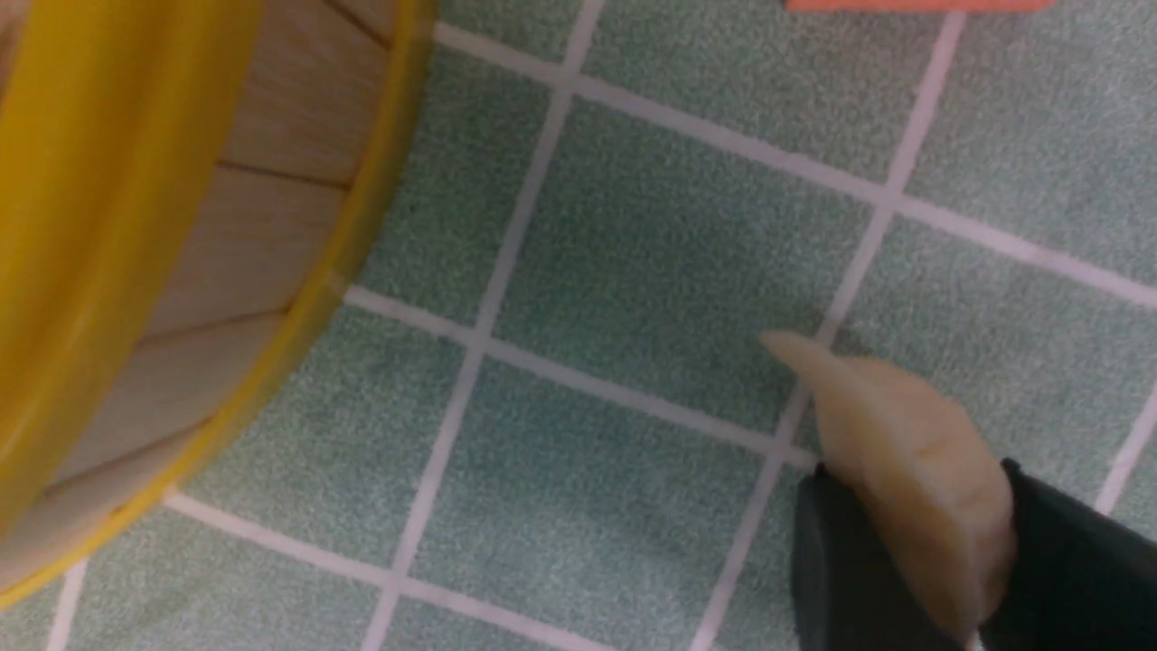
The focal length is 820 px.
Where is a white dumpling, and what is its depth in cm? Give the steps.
Location: (906, 450)
Edge pixels: (857, 494), (968, 419)
Apparent span = √((968 − 857)² + (494 − 419)²) = 134 px
True span ≈ 1.7 cm
Depth = focal length × true span ÷ apparent span = 820 × 1.7 ÷ 134 = 10.4 cm
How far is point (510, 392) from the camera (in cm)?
12.3
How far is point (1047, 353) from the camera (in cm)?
12.2
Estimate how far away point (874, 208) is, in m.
0.12
